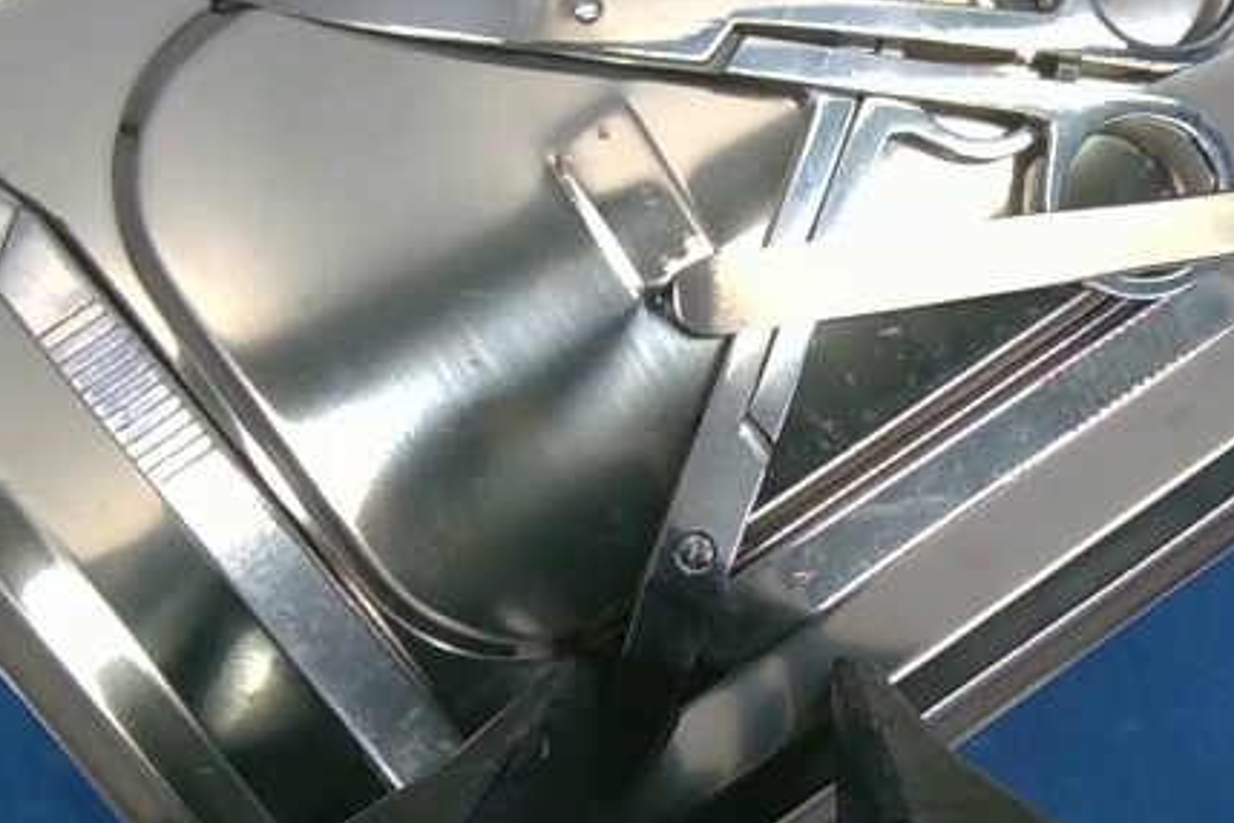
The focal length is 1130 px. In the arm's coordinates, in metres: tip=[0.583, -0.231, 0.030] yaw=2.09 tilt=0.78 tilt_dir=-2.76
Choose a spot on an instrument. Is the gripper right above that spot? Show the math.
Instrument: at (90, 340)
Going straight down, the gripper lands at: (714, 666)
Offset right in the image ≈ -0.078 m
Offset up in the image ≈ 0.042 m
Image right, in the arm's axes = (cos(yaw), sin(yaw)) = (cos(2.09), sin(2.09)) = (-0.496, 0.868)
Image up, in the arm's axes = (-sin(yaw), cos(yaw)) = (-0.868, -0.496)
Move = offset right × image right + offset up × image up = -0.078 × (-0.496, 0.868) + 0.042 × (-0.868, -0.496) = (0.002, -0.089) m
Goal = tip + move = (0.583, -0.231) + (0.002, -0.089) = (0.585, -0.320) m
Length of the move = √(0.002² + (-0.089)²) = 0.089 m
Lined up (within 0.02 m)? 0.089 ≥ 0.02, so no
